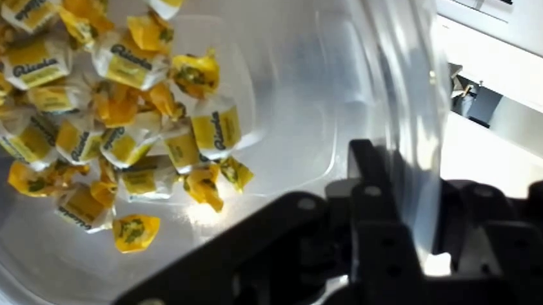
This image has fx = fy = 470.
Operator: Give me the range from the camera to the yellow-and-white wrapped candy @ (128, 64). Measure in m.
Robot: Approximately 0.171 metres.
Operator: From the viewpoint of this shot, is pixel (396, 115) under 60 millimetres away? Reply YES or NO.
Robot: NO.
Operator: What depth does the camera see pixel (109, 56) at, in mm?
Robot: Approximately 170 millimetres.
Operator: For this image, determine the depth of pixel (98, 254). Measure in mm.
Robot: Approximately 236 millimetres.
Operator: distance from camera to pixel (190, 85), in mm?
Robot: Approximately 179 millimetres.
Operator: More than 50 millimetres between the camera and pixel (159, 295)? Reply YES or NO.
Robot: YES.
